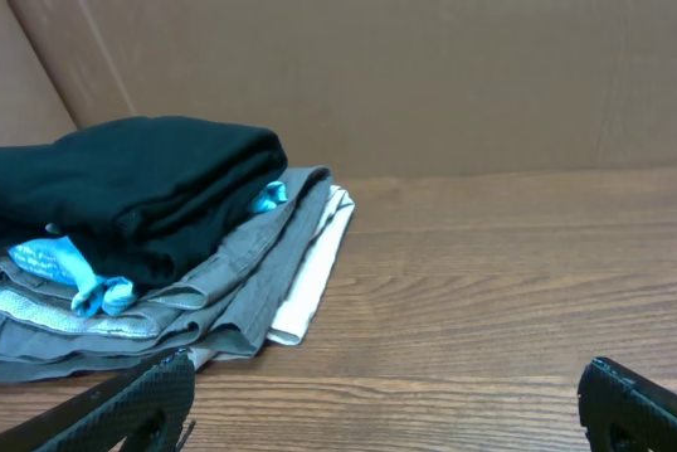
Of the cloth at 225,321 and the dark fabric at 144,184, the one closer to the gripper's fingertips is the cloth.
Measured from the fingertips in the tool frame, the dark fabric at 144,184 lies 19.3 cm left, 3.7 cm down and 22.9 cm forward.
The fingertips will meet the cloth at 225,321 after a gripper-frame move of 11.8 cm left, 11.7 cm down and 16.2 cm forward.
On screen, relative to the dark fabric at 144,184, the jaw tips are lower.
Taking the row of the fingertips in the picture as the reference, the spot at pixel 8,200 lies above it.
